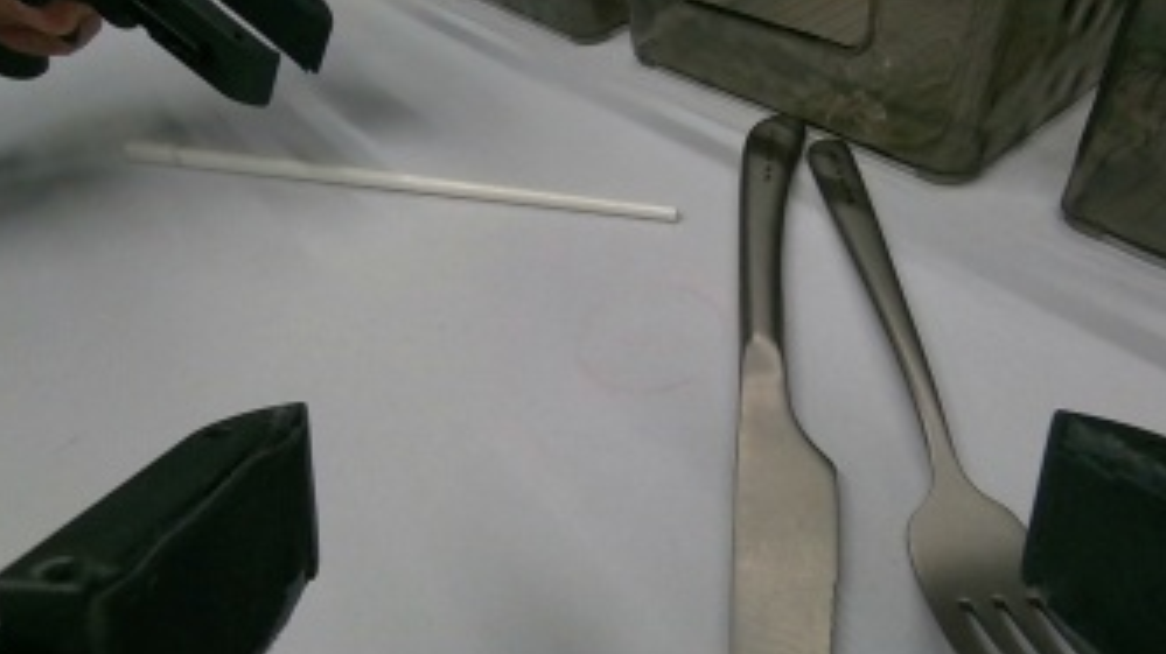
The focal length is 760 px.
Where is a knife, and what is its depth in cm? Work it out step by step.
Position in the image: (786, 522)
Edges: (737, 454), (821, 456)
Size in pixels = √((821 - 737)² + (456 - 454)²) = 84 px
Actual size ≈ 1.8 cm
Depth = focal length × actual size / size in pixels = 760 × 1.8 / 84 = 16.3 cm
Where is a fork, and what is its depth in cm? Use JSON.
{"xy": [964, 533], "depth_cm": 14.7}
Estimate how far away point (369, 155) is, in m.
0.29
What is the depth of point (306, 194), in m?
0.28
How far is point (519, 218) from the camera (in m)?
0.24
